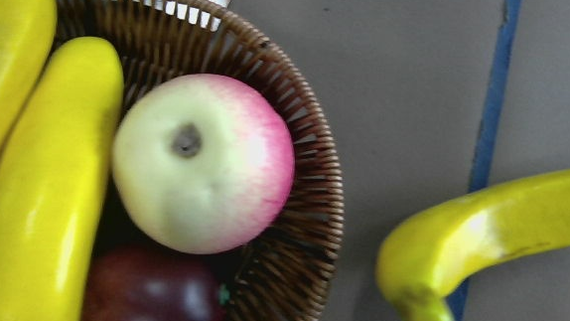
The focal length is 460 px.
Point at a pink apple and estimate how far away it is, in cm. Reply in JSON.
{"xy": [203, 157], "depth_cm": 17.6}
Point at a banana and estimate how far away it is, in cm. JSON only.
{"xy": [498, 224], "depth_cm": 22.2}
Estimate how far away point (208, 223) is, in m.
0.176
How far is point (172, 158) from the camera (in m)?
0.177
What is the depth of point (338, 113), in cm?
26.7
